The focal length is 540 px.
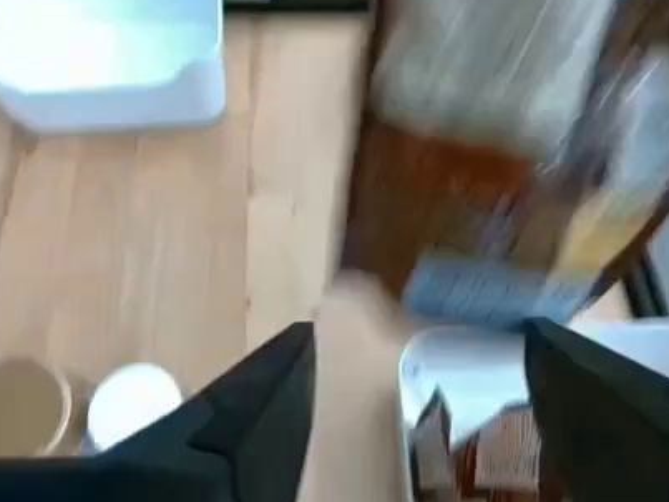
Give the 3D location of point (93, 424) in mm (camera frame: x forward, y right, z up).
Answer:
(266, -117, -84)

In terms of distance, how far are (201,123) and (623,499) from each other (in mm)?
459

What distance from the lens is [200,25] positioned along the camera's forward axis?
1.721 feet

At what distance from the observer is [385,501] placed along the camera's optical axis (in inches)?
13.87

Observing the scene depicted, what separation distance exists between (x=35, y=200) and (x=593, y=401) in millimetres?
462

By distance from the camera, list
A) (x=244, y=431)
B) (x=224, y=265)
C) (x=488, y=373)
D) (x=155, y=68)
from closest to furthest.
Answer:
(x=244, y=431) < (x=488, y=373) < (x=224, y=265) < (x=155, y=68)

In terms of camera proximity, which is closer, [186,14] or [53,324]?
[53,324]

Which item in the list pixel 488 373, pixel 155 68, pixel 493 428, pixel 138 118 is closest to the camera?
pixel 493 428

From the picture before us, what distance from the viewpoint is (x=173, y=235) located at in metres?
0.431

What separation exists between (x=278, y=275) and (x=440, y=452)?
19.9cm

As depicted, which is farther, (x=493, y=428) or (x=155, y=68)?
(x=155, y=68)

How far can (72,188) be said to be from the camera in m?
0.446

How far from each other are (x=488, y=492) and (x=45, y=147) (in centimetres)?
43.1

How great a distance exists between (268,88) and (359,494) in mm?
353

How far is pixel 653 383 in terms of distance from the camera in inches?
2.89

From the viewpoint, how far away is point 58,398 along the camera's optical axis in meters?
0.269

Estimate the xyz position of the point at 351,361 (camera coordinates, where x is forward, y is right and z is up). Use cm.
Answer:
(39.2, 1.3, -8.1)

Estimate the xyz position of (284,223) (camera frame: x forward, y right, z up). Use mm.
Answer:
(440, -40, 22)

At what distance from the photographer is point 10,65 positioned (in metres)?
0.480

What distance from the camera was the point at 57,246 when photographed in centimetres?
42.3

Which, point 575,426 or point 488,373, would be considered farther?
point 488,373

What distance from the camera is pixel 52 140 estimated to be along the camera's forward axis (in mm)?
466

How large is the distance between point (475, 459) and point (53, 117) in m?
0.412
